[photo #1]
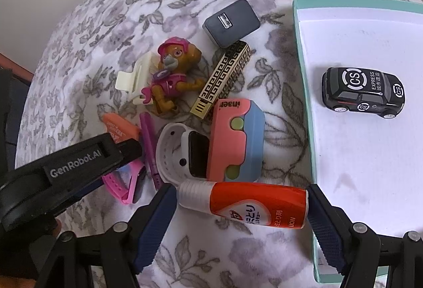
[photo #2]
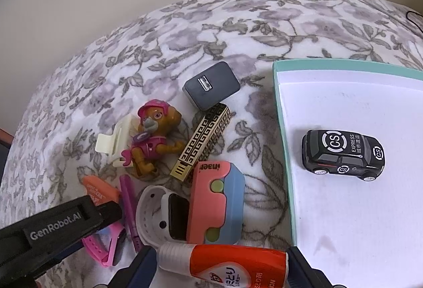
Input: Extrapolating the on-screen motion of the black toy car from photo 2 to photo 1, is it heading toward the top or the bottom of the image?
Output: The top.
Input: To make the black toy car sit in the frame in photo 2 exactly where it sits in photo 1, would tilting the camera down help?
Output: Yes.
